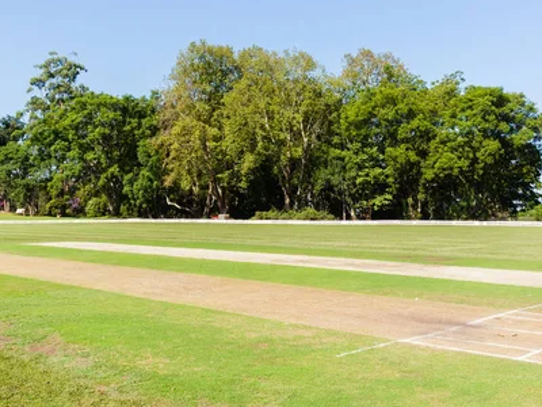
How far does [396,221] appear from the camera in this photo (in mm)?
58232

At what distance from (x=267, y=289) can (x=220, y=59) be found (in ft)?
198

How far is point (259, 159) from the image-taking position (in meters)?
65.7

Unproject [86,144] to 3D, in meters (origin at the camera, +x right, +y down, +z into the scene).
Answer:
(-23.71, -7.56, 78.47)

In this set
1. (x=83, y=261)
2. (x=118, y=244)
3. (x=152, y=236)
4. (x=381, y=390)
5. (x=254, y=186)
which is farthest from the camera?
(x=254, y=186)

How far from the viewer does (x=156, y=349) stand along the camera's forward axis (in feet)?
27.4

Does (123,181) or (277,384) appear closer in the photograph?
(277,384)

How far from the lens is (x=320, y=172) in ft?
222

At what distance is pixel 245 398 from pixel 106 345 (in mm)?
3040

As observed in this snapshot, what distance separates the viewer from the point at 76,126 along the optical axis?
255 feet

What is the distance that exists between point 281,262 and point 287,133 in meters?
47.5

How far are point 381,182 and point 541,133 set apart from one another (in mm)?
16505

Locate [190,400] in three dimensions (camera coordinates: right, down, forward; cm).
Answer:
(-81, 197, 625)

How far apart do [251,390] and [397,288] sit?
8.16 m

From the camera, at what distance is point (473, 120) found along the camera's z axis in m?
59.4

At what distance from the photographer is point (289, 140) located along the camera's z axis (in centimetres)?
6672

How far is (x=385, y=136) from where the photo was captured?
6491 cm

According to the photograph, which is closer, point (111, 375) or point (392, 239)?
point (111, 375)

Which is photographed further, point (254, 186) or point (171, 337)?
point (254, 186)

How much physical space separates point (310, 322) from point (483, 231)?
3386 centimetres

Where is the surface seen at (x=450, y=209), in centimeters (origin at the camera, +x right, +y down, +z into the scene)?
(1869, 60, 6504)

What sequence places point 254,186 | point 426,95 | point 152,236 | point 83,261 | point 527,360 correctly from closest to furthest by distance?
point 527,360 < point 83,261 < point 152,236 < point 426,95 < point 254,186

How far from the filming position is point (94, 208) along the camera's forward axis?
79.4m
